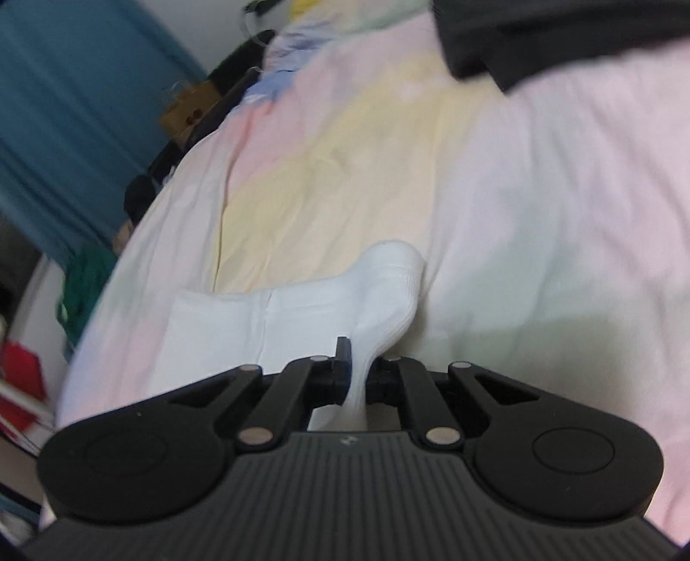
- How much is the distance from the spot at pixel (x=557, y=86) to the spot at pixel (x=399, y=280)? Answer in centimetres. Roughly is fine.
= 22
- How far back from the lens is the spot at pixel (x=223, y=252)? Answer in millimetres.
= 312
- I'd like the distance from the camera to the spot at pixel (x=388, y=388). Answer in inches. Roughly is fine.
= 4
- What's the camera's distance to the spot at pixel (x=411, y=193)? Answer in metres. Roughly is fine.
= 0.22
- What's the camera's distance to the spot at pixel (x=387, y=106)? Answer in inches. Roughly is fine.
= 12
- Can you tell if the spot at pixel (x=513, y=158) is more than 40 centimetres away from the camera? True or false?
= False
